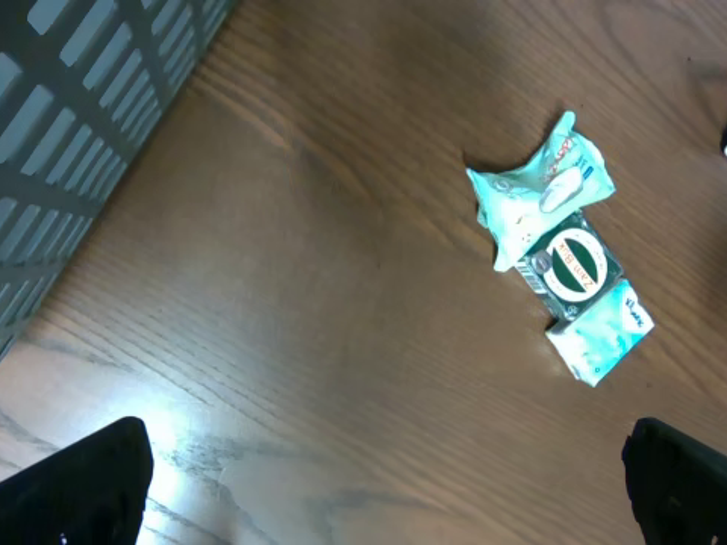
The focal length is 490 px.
Estimate depth: the point at (x=308, y=409). (Unit: millimeters) Answer: 354 mm
For the log: distance between the point at (x=421, y=37) and the point at (x=595, y=156) (millimeters)? Answer: 160 mm
What is the distance between the camera and the point at (x=479, y=426) (millimeters)? Answer: 379 mm
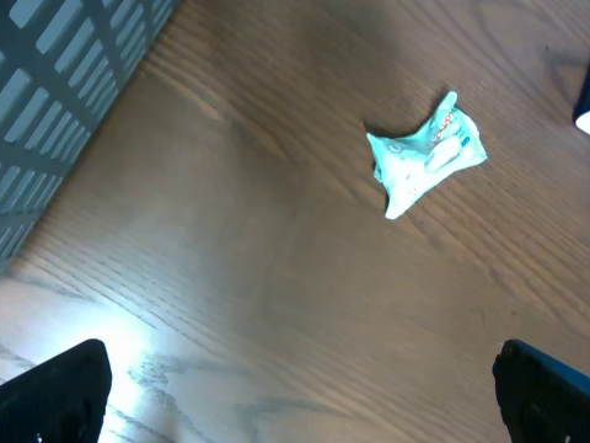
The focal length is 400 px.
Estimate depth: the point at (x=208, y=169). (Unit: millimeters) Answer: 350 mm
For the log: distance between the point at (x=333, y=315) and the point at (x=511, y=252) (millimeters)? Answer: 206 mm
What is the distance between the camera and the point at (x=188, y=92) (millimeters)? Answer: 347 mm
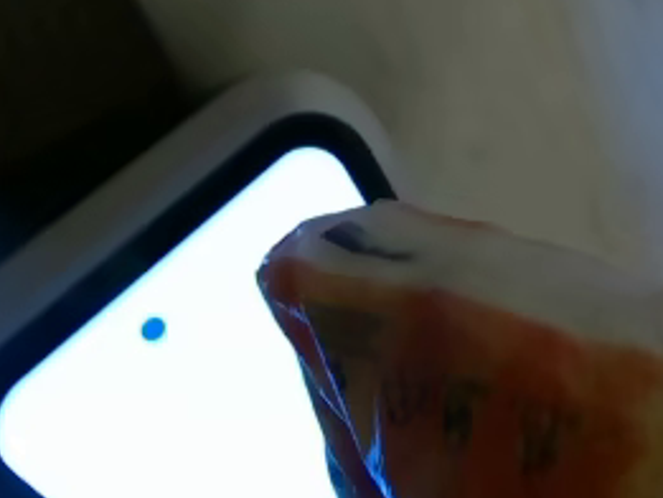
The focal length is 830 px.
Estimate depth: the point at (x=374, y=105). (Unit: millimeters) Answer: 223 mm
For the log: distance between the point at (x=278, y=8) and the point at (x=100, y=321) (millimeters)? Answer: 114 mm
What is the distance between the camera and the point at (x=100, y=321) (millimeters)? Answer: 136 mm
